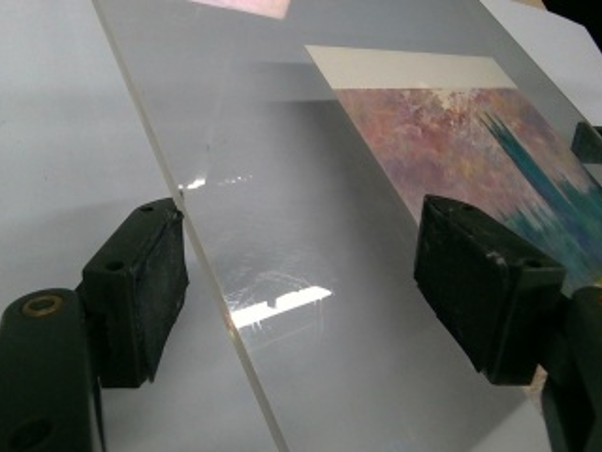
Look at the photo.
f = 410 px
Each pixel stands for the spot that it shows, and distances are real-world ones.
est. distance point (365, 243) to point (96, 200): 3.9 inches
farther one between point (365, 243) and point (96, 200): Point (365, 243)
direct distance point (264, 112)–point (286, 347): 3.5 inches
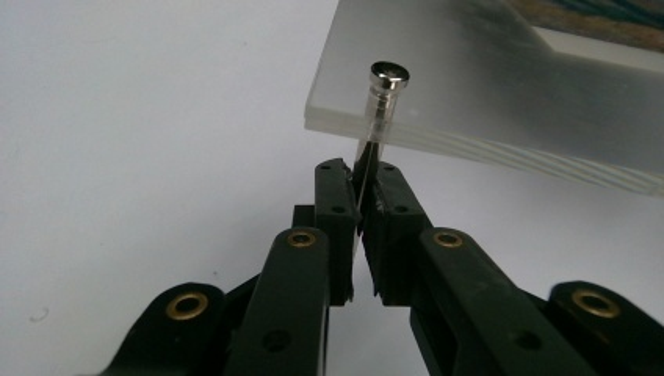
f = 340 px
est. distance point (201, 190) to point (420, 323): 4.1 inches
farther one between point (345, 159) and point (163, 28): Point (163, 28)
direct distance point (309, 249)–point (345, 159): 3.7 inches
